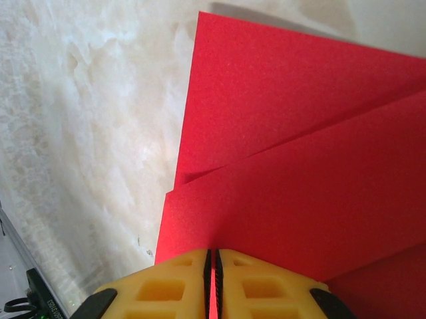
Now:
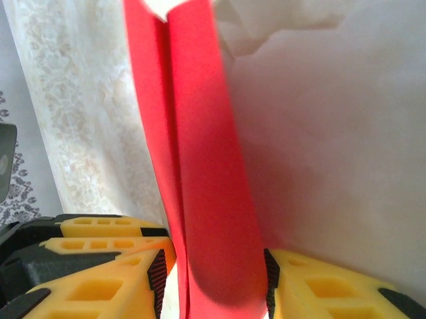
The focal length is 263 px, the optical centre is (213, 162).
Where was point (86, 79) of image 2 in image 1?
[50, 34]
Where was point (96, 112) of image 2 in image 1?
[59, 81]
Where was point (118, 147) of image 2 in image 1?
[86, 134]
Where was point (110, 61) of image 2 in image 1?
[93, 21]
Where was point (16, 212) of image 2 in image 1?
out of view
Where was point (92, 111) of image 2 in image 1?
[54, 77]
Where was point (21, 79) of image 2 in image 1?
out of view
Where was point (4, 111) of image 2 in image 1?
out of view
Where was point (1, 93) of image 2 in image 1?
out of view
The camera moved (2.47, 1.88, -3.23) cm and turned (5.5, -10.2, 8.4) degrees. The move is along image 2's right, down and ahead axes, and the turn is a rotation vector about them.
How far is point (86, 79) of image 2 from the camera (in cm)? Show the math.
Same point in image 1: (50, 34)
Lens distortion: small
Without the rotation = (50, 34) rotated by (-5.5, 10.2, -8.4) degrees = (100, 92)
Parallax in x = 100 - 86 = 14 px
Pixels from centre = 100 - 213 = -113 px
Depth = (focal length × move right - pixels from centre × move ahead) / parallax = (263 × 2.47 - (-113) × (-3.23)) / 14 = (649.61 - 364.99) / 14 = 284.62 / 14 = 20.3 cm
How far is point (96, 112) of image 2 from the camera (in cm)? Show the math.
Same point in image 1: (59, 81)
Lens distortion: small
Without the rotation = (59, 81) rotated by (-5.5, 10.2, -8.4) degrees = (112, 131)
Parallax in y = 131 - 112 = 19 px
Pixels from centre = 131 - 162 = -31 px
Depth = (focal length × move down - pixels from centre × move ahead) / parallax = (263 × 1.88 - (-31) × (-3.23)) / 19 = (494.44 - 100.13) / 19 = 394.31 / 19 = 20.8 cm
